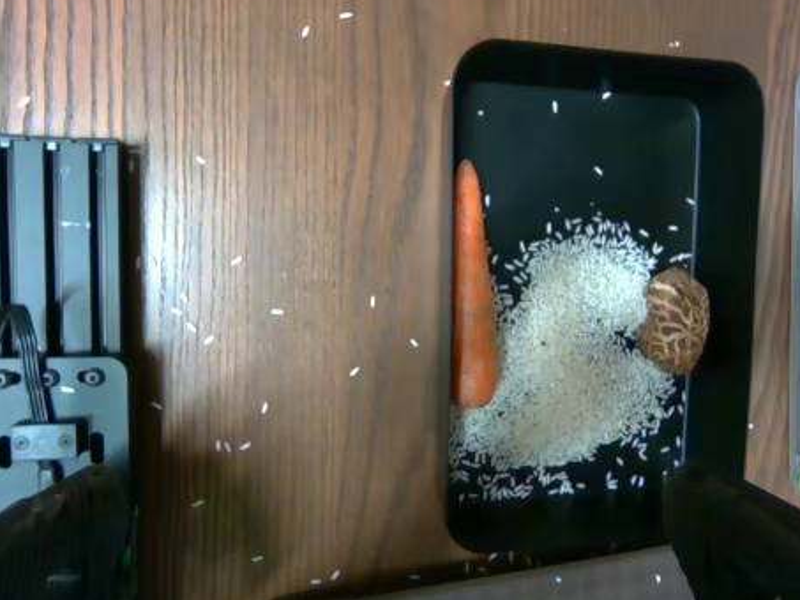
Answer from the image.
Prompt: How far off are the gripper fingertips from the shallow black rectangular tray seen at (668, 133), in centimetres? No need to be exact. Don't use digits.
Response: Thirty-three centimetres.

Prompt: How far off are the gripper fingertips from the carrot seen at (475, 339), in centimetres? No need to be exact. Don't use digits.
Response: Twenty-two centimetres.

